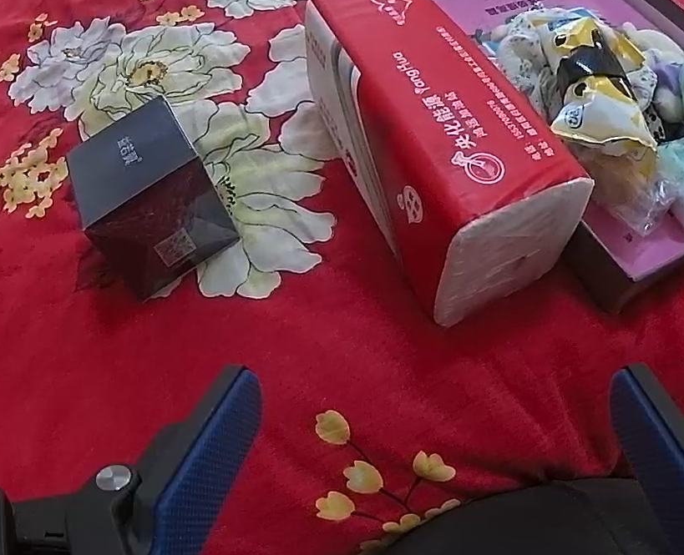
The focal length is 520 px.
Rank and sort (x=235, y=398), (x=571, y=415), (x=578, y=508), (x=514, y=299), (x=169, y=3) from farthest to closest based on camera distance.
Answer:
(x=169, y=3)
(x=514, y=299)
(x=571, y=415)
(x=578, y=508)
(x=235, y=398)

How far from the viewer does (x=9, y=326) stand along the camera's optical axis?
0.28 meters

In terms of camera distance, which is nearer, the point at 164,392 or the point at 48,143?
the point at 164,392

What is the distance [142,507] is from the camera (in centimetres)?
7.6

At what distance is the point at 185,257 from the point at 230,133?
0.317 feet

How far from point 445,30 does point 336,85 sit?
0.211 ft

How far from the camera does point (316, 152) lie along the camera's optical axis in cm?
31.4

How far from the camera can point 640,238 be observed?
251mm

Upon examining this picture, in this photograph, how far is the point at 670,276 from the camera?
239mm

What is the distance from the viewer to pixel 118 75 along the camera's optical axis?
392 millimetres

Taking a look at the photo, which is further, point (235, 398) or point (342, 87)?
point (342, 87)

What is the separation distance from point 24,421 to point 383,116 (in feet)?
0.87

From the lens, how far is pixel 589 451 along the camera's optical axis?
0.23 meters

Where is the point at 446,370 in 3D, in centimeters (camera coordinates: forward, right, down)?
(24.0, 4.9, 4.5)

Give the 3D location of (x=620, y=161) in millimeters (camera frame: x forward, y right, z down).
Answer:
(226, 139, -58)

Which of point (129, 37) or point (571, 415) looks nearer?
point (571, 415)

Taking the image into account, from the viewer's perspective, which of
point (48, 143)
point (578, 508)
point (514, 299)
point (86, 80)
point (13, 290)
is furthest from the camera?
point (86, 80)

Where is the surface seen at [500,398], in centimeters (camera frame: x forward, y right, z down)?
(23.3, 7.4, 5.9)

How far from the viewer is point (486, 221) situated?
0.18 metres

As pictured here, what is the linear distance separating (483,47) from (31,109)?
1.343 feet

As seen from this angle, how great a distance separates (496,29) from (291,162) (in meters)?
0.19

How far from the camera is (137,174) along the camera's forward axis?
252 mm

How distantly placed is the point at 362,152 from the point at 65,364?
0.21 meters
